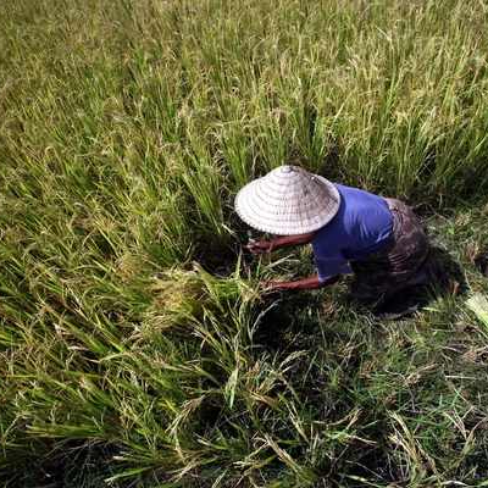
The camera depth at the farmer is 185 cm.
The actual distance between the woven bamboo hat @ 288,201 and the spot at 370,410 is close to 90 cm.
Between the farmer @ 338,232 and the spot at 164,376, the distance is 87 cm.
In this image, the depth of the woven bamboo hat @ 288,201 is roughly 175 cm.
In this image, the depth of the spot at 164,376 is roughly 162 cm.
